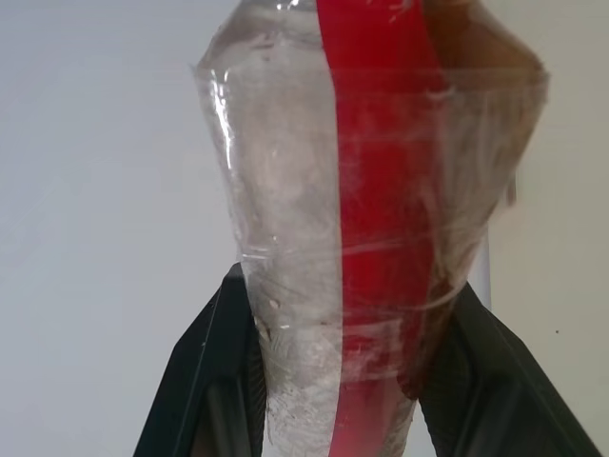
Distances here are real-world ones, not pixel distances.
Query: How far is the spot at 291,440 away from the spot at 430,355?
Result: 38mm
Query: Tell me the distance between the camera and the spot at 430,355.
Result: 69mm
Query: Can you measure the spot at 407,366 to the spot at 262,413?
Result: 31mm
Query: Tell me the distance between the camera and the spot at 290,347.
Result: 67mm
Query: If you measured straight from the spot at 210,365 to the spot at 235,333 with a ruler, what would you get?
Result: 6mm
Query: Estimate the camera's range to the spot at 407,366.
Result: 68mm
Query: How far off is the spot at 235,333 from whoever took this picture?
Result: 63mm
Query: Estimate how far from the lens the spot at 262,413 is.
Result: 76mm
